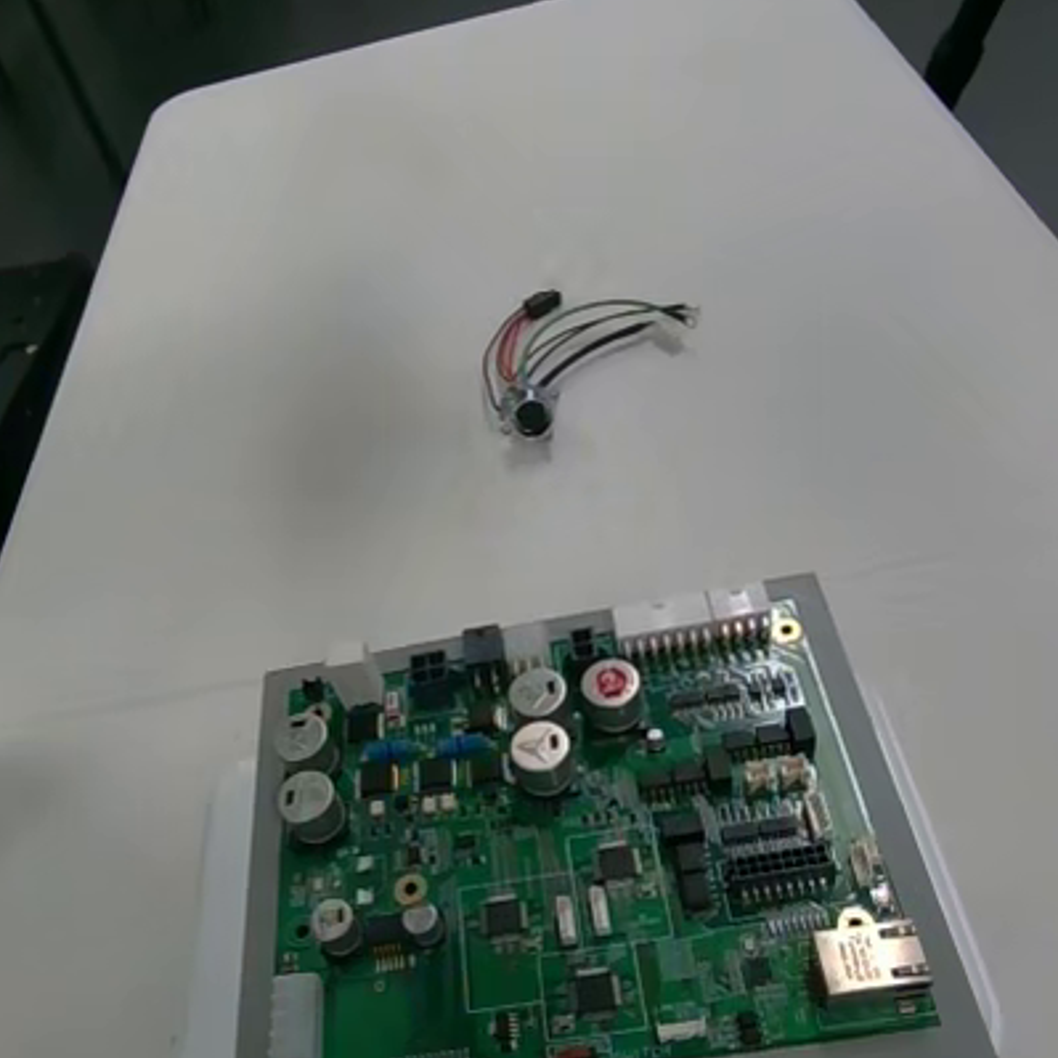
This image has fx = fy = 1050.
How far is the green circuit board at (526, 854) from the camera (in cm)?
30.1
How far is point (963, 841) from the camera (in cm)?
42.3
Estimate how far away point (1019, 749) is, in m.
0.445
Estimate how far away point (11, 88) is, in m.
3.490
